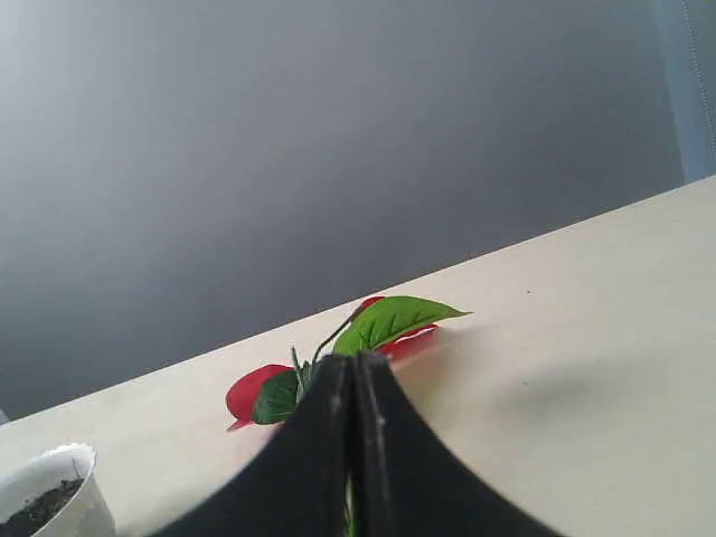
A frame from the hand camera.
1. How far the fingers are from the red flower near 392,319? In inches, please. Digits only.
13.0
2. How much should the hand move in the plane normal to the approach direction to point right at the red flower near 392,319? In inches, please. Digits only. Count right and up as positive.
1.3, -5.5
